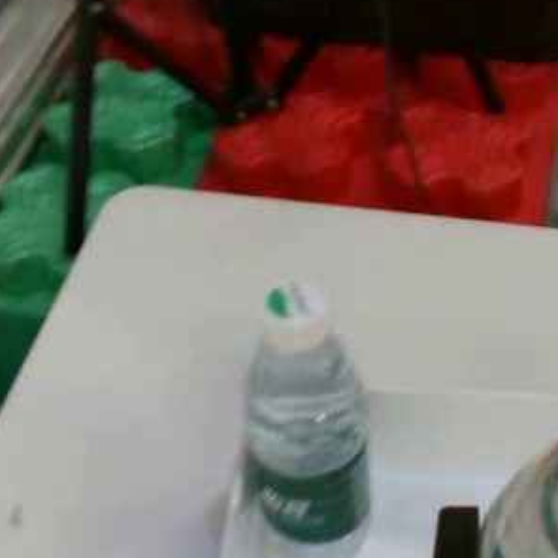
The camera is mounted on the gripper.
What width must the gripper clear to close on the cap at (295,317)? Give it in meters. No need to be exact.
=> 0.03 meters
